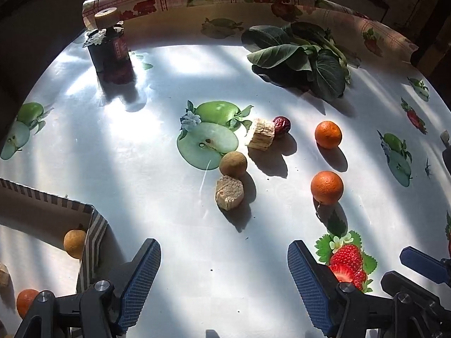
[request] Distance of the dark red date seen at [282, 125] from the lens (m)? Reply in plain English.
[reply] The distance between the lens and the dark red date seen at [282, 125] is 0.209 m.
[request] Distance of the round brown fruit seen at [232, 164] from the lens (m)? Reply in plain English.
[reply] The distance between the lens and the round brown fruit seen at [232, 164] is 0.184 m.
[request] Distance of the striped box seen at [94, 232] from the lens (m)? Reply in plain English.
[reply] The distance between the lens and the striped box seen at [94, 232] is 0.143 m.
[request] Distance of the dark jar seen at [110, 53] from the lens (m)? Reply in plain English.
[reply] The distance between the lens and the dark jar seen at [110, 53] is 0.226 m.
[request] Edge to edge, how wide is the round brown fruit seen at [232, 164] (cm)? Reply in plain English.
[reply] Measured across, the round brown fruit seen at [232, 164] comes to 2.4 cm.
